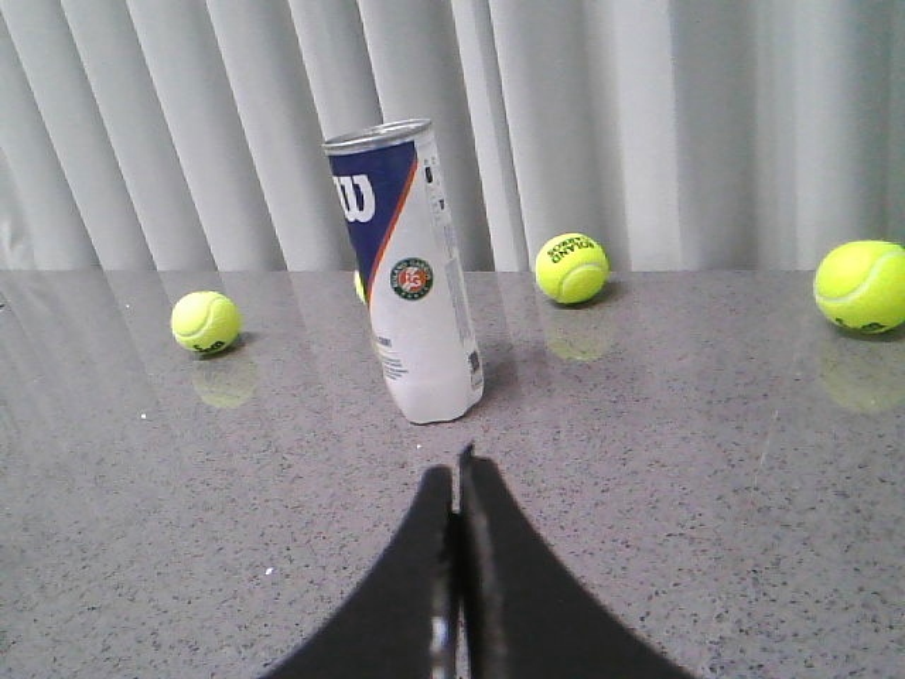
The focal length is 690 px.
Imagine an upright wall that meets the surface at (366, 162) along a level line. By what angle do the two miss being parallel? 12 degrees
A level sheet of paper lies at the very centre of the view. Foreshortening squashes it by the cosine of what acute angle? 67 degrees
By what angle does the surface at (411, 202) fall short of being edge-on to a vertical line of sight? 8 degrees
